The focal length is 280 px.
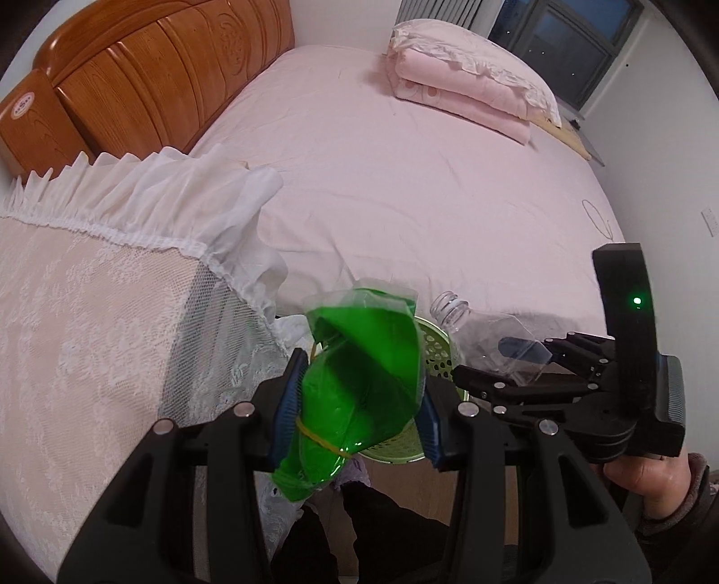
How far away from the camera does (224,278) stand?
0.196m

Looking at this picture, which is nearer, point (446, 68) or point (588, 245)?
point (446, 68)

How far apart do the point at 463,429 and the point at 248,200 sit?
0.197 meters

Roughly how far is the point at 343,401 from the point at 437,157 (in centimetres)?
83.8

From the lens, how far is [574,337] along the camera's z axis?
17.3cm

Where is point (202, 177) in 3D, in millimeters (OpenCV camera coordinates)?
(-123, -94, 187)

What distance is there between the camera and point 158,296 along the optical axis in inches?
6.15

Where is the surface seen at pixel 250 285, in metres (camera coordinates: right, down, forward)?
(-0.091, -0.006, 0.233)

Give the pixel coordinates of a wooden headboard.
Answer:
(148, 77)

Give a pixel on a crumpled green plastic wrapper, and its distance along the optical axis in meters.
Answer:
(360, 387), 0.094 meters

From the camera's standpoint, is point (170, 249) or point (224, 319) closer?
point (170, 249)

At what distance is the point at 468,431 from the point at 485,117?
1.219m

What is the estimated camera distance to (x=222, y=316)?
0.658 feet

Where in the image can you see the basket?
(434, 355)

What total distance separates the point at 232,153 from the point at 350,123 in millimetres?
375

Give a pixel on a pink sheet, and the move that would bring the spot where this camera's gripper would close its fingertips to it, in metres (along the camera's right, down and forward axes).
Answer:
(427, 171), offset (0.208, -0.378, 0.581)

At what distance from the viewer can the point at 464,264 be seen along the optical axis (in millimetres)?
594

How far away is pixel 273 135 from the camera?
679mm

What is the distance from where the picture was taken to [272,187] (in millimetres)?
204

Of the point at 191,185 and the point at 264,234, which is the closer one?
the point at 191,185

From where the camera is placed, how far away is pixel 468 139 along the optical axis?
84.2 cm
